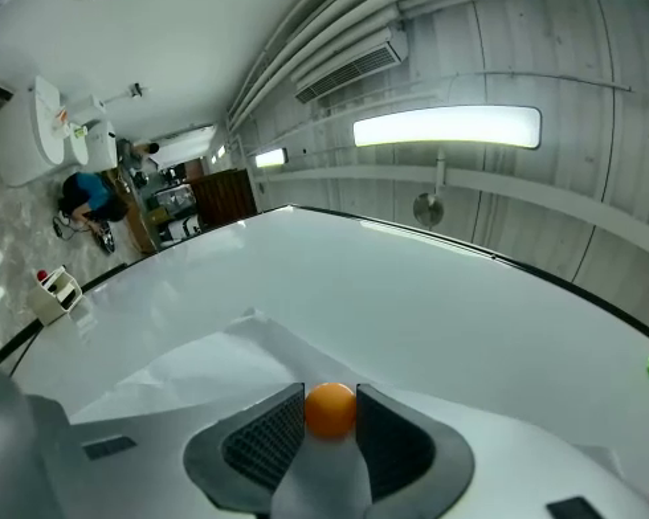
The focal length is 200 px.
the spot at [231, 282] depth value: 0.258 m.
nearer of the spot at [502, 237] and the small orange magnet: The small orange magnet.
